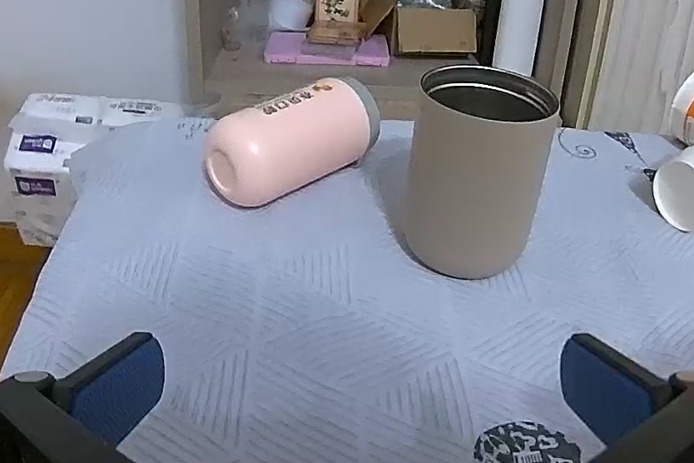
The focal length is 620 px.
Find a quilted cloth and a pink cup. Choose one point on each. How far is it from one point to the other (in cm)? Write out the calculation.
Quilted cloth: at (315, 313), depth ≈ 31.1 cm
Pink cup: at (290, 140), depth ≈ 37.4 cm
Difference in the image plane ≈ 9.5 cm
Depth difference = 37.4 − 31.1 = 6.3 cm
Total distance = √(difference in the image plane² + depth difference²) = √(9.5² + 6.3²) = 11.4 cm
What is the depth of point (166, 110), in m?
0.972
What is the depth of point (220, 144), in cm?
36.3
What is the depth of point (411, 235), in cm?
34.8
